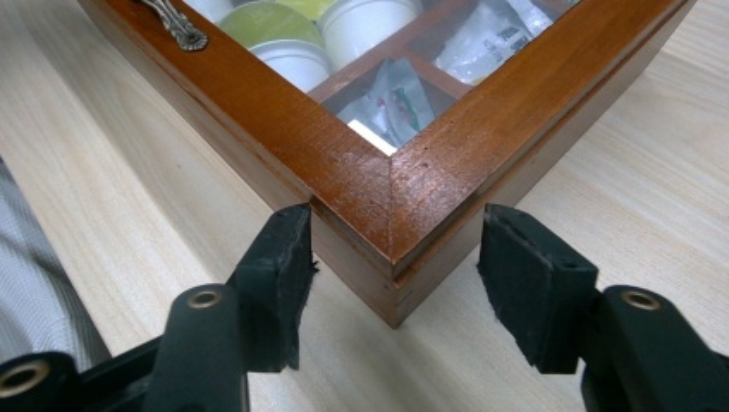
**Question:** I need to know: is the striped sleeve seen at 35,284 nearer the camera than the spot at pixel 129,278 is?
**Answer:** nope

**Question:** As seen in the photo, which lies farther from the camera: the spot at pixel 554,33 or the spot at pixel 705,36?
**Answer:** spot at pixel 705,36

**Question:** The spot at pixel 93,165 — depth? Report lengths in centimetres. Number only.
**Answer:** 18.4

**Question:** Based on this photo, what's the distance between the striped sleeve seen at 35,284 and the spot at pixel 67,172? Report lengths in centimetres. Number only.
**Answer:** 6.5

